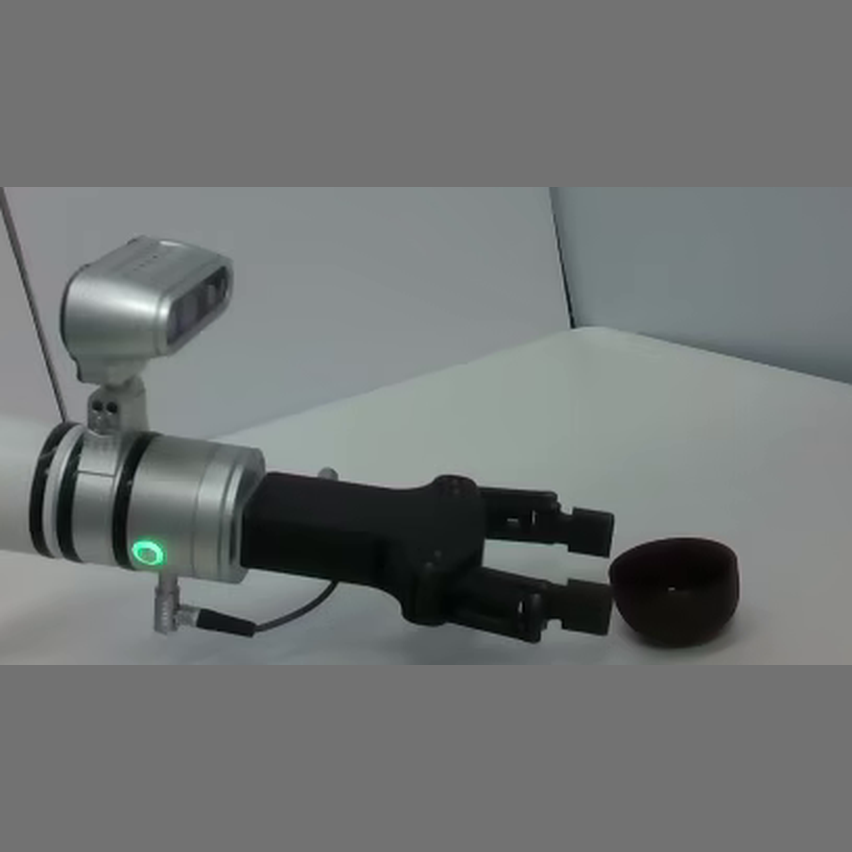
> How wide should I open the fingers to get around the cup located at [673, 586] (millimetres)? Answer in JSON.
{"answer_mm": 48}
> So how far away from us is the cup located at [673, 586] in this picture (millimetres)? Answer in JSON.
{"answer_mm": 527}
